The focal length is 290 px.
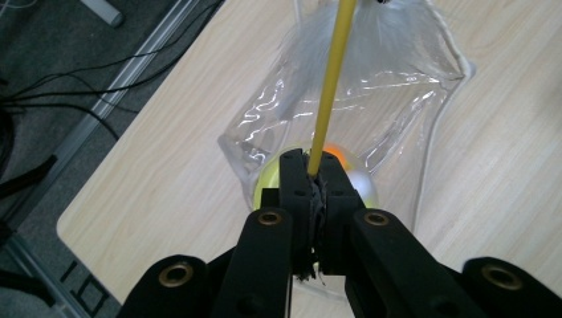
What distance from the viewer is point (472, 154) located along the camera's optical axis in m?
0.366

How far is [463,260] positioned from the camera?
0.353 m

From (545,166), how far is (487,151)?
6.7cm

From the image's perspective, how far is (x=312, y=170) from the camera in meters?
0.111

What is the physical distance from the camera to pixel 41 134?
3.943 ft

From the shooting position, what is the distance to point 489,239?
13.84 inches

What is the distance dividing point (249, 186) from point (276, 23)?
0.249m

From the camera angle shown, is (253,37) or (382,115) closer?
(382,115)

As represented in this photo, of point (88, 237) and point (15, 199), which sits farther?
point (15, 199)

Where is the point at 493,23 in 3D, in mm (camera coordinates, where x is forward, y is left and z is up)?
(386, -291, 184)

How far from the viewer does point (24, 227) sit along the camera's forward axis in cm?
115.9

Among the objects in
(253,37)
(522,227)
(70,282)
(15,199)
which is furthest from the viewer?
(15,199)

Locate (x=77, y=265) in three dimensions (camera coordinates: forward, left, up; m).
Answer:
(1.103, 0.784, -0.416)

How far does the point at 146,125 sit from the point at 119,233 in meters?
0.169

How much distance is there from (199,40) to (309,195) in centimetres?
43.4

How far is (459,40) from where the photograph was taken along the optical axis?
38.8 cm

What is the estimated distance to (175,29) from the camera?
3.808 feet

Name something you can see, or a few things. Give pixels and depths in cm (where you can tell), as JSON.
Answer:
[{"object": "bag", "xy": [371, 105], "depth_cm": 39.3}, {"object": "wand", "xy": [332, 73]}]
